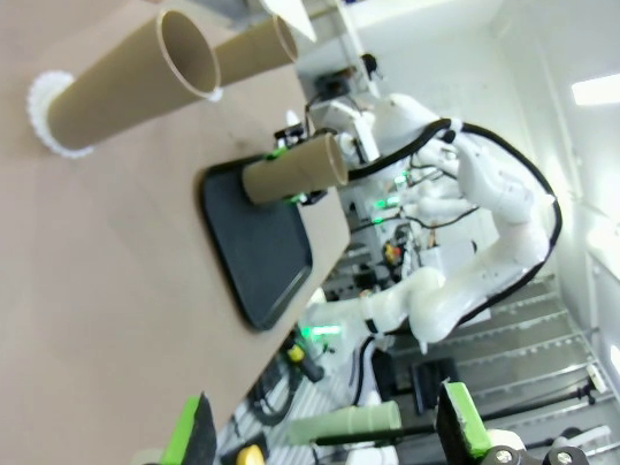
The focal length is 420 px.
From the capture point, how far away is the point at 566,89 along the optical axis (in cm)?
355.0

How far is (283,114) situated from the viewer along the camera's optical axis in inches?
39.22

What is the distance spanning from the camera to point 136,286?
0.41 m

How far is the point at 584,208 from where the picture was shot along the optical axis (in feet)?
12.65

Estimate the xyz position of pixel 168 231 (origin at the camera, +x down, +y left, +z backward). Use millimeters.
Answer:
(-2, 171, -488)

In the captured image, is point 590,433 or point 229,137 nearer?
point 229,137

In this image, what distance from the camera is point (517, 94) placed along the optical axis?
482.5 cm

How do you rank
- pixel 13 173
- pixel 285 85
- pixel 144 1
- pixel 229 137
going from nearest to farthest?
1. pixel 13 173
2. pixel 144 1
3. pixel 229 137
4. pixel 285 85

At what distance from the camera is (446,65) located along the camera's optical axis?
4.90 m

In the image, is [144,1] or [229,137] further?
[229,137]

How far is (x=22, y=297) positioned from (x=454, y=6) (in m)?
4.63

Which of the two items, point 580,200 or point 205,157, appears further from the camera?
point 580,200

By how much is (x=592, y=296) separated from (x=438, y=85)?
10.408 feet

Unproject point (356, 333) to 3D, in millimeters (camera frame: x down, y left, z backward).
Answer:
(279, -130, -1139)

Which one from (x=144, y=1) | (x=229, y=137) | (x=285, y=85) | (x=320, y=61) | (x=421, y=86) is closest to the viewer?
(x=144, y=1)

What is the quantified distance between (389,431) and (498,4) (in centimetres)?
486.4

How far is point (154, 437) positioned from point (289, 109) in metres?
0.86

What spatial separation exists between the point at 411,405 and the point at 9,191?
4.21 metres

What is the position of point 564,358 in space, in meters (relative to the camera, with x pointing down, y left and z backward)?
(1.393, -2.922, -4.016)

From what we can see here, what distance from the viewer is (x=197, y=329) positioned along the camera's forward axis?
0.49 metres

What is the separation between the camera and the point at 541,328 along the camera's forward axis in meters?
4.58

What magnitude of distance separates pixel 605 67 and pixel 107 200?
3876 mm

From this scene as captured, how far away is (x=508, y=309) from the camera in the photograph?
509.2 centimetres
